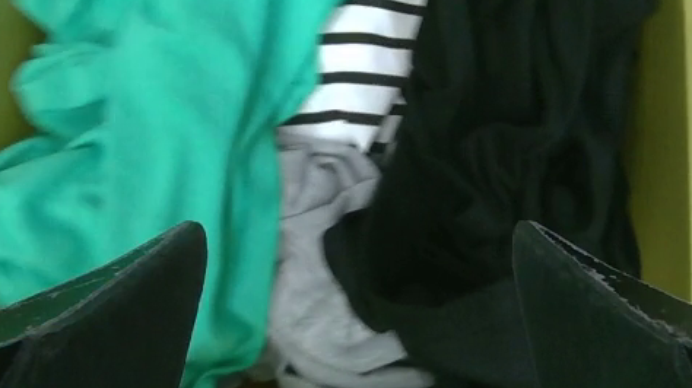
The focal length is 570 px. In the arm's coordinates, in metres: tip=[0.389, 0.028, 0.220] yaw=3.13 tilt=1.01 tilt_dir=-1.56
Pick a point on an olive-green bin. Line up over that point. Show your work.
Olive-green bin: pixel (679, 92)
Where the gripper would land: (364, 232)
Error right in the picture ≈ 0.102 m
Error up in the picture ≈ 0.045 m
Picture right, in the arm's axes = (cos(yaw), sin(yaw)) = (cos(3.13), sin(3.13)) = (-1.000, 0.012)
Picture up, in the arm's axes = (-sin(yaw), cos(yaw)) = (-0.012, -1.000)
Move = error right × picture right + error up × picture up = 0.102 × (-1.000, 0.012) + 0.045 × (-0.012, -1.000) = (-0.103, -0.044) m
New position = tip + move = (0.389, 0.028) + (-0.103, -0.044) = (0.286, -0.016) m
Distance to move = √((-0.103)² + (-0.044)²) = 0.112 m
Lined up to begin with (within 0.02 m)? 0.112 ≥ 0.02, so no
